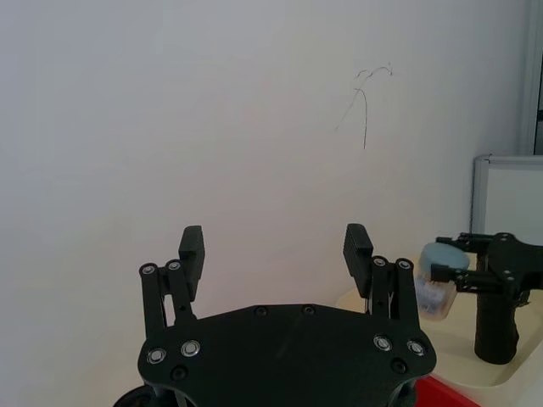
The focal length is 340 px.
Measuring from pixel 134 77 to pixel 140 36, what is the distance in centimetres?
4.7

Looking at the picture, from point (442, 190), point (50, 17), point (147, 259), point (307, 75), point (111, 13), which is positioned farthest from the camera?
point (442, 190)

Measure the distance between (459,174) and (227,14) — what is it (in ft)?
2.340

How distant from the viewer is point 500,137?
3.210ft

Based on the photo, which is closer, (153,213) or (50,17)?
(50,17)

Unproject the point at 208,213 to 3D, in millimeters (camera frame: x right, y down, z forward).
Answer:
(-89, 8, 467)

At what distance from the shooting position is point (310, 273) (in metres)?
0.598

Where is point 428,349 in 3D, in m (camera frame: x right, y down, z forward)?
(0.048, 0.043, 0.101)

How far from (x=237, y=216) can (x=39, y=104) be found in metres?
0.272

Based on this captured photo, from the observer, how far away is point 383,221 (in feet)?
2.302

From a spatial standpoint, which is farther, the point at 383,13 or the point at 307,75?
the point at 383,13

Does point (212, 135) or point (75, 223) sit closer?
point (75, 223)

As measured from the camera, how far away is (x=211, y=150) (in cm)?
45.5

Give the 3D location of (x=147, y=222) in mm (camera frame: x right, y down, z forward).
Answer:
(-157, 19, 420)

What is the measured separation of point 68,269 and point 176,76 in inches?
10.25

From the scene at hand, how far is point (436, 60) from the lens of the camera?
2.404ft

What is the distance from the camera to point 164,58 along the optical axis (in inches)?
15.76

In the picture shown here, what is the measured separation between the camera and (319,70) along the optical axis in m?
0.544

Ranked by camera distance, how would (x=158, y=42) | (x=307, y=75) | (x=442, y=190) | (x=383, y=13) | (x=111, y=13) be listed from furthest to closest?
(x=442, y=190) > (x=383, y=13) > (x=307, y=75) > (x=158, y=42) > (x=111, y=13)

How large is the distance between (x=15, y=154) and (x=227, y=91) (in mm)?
254

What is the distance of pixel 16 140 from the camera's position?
33.1 centimetres

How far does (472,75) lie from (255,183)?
2.253 ft

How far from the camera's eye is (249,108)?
479mm
